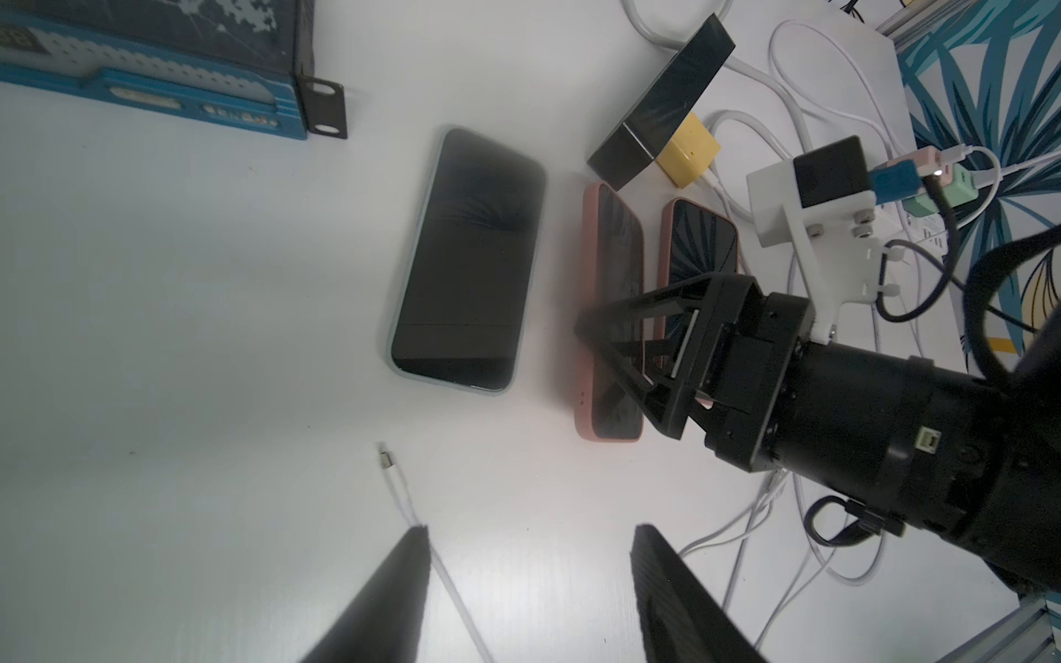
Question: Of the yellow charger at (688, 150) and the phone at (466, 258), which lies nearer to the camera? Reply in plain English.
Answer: Going with the phone.

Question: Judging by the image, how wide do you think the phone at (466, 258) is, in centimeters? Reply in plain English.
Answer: Maybe 7.2 centimeters.

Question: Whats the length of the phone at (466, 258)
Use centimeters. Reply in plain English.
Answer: Probably 14.5 centimeters.

